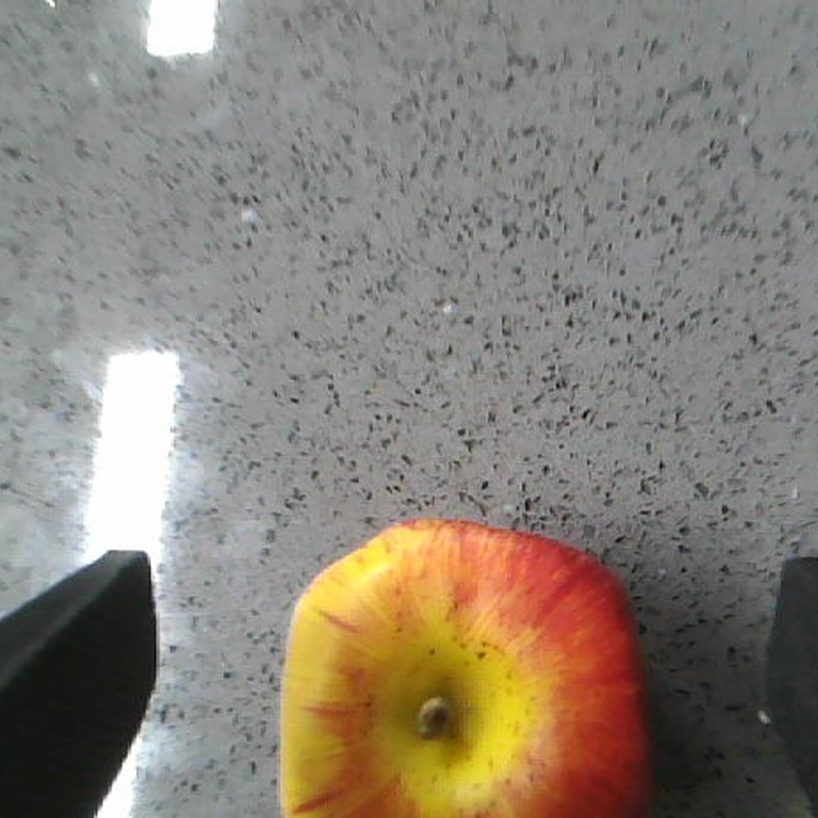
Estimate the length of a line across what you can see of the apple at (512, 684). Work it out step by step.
Physical size ≈ 5.9 cm
Endpoints: (283, 684), (643, 684)
Apparent size = 643 - 283 = 360 px
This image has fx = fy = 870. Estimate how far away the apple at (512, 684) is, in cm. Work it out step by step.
Distance = focal length * physical size / apparent size = 870 * 5.9 / 360 = 14.3 cm
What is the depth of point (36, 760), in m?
0.085
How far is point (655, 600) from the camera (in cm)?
20.3
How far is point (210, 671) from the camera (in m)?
0.211
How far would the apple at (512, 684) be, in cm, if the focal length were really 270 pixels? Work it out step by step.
Distance = focal length * physical size / apparent size = 270 * 5.9 / 360 = 4.4 cm
